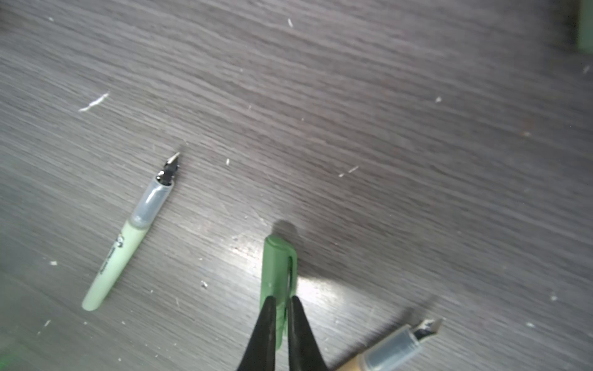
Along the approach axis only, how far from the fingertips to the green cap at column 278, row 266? 0.011 metres
